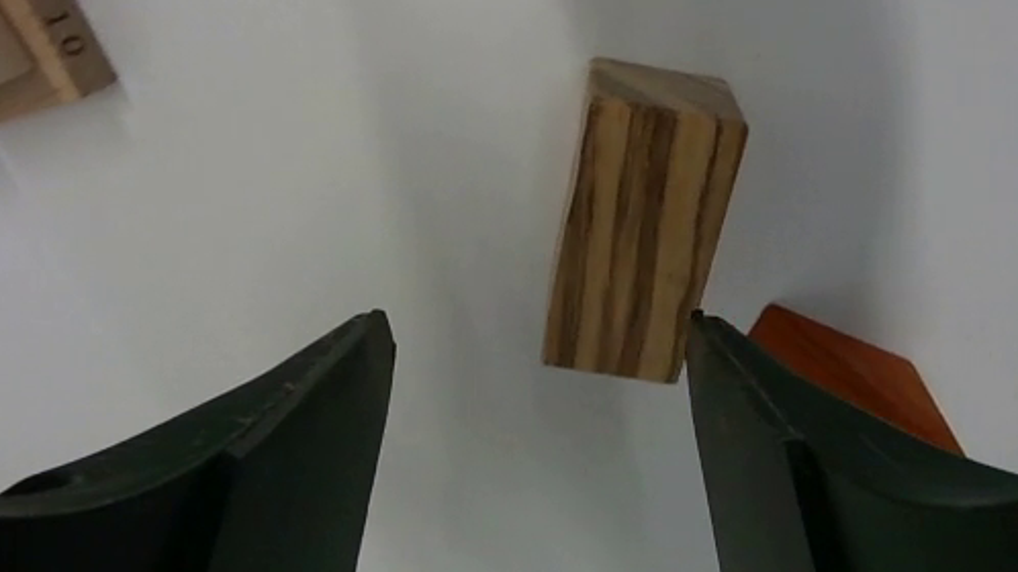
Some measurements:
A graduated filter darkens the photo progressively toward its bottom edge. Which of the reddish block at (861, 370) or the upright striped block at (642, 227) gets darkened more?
The reddish block.

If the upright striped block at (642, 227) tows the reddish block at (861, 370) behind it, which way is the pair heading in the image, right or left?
Left.

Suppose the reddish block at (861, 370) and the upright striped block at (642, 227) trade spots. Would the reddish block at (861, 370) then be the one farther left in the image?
Yes.

